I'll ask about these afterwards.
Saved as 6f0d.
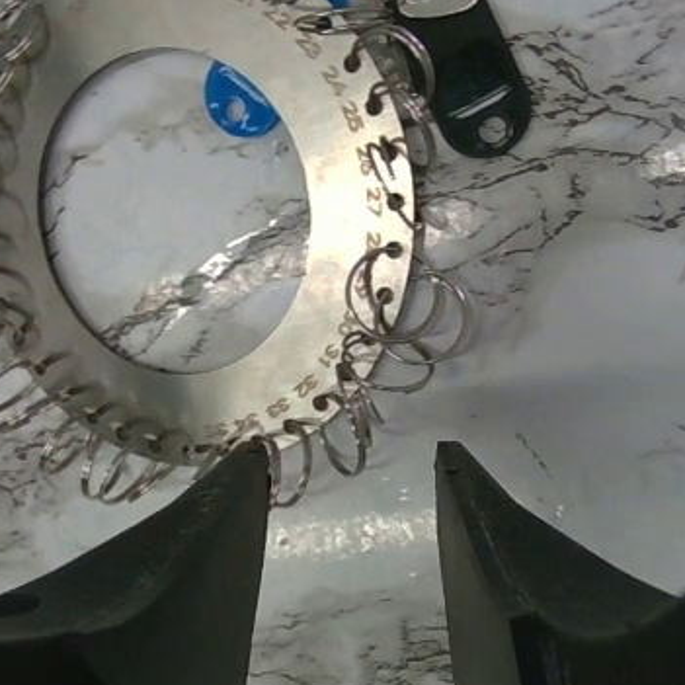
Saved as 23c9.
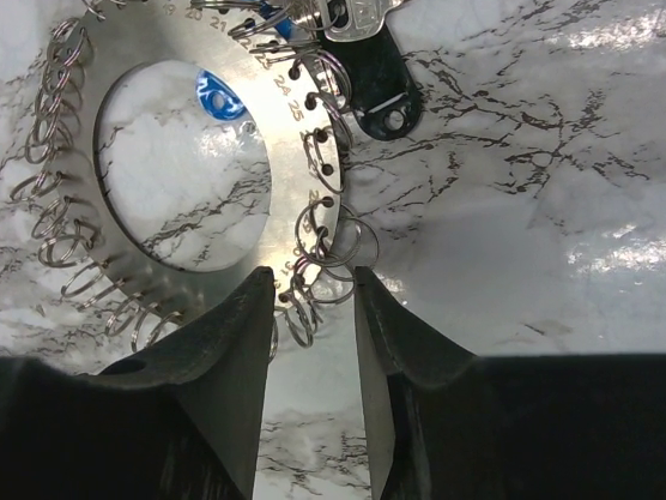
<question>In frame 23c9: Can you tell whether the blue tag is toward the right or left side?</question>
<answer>left</answer>
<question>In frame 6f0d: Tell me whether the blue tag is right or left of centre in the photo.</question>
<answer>left</answer>
